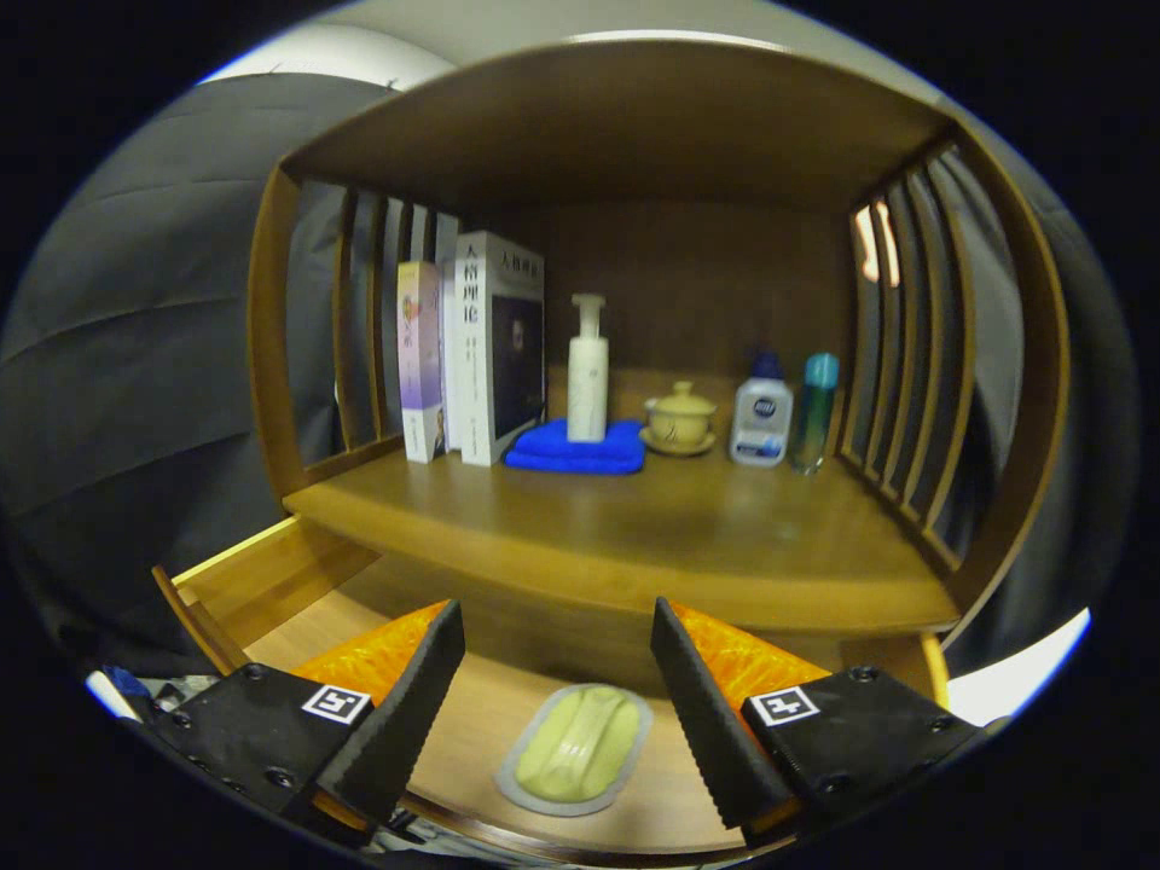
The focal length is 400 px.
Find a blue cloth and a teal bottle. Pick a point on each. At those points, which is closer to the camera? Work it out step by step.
Blue cloth: pixel (540, 451), depth: about 38.8 cm
Teal bottle: pixel (819, 382), depth: about 34.0 cm
Compare the depths: 34.0 < 38.8
Closer: teal bottle
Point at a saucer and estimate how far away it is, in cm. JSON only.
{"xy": [696, 448], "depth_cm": 41.4}
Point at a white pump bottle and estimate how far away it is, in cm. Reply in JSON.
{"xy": [589, 346], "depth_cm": 40.5}
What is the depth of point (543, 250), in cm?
47.8
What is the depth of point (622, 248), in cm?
44.8
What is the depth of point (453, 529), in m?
0.268
